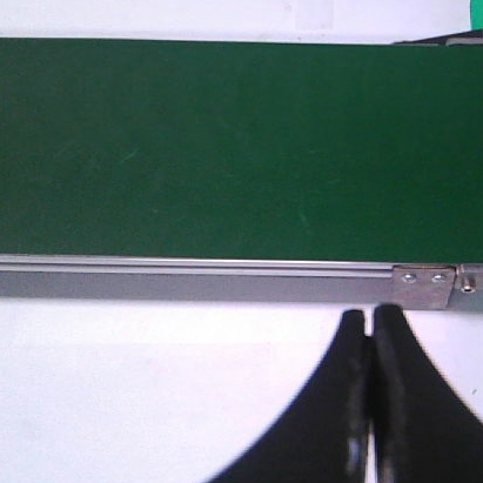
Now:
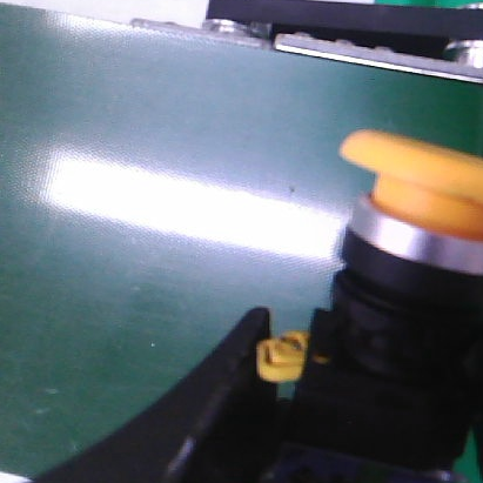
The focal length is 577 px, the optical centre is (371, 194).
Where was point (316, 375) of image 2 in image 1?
on the gripper
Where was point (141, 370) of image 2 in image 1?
[411, 195]
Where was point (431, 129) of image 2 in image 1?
out of view
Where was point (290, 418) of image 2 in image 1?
on the gripper
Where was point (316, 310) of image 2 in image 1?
on the gripper
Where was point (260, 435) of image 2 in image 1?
on the gripper
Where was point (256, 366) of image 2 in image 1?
on the gripper
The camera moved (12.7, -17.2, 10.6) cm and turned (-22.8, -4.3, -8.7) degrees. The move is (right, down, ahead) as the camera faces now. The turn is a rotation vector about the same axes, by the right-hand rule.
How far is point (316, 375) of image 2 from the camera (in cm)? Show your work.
Same point in image 1: it moves with the camera, so can't triangulate
Depth by eye ≈ 9.5 cm
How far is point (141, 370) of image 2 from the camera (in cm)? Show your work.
Same point in image 1: (411, 195)
Lens distortion: small
With the camera's turn undone = (411, 195) rotated by (22.8, 4.3, 8.7) degrees = (478, -37)
Parallax in y = -37 - 370 = -407 px
Pixels from centre = -37 - 194 = -231 px
Depth = (focal length * move down - pixels from centre * move ahead) / parallax = (577 * (-17.2) - (-231) * 10.6) / (-407) = (-9924.4 - (-2448.6)) / (-407) = -7475.8 / (-407) = 18.4 cm
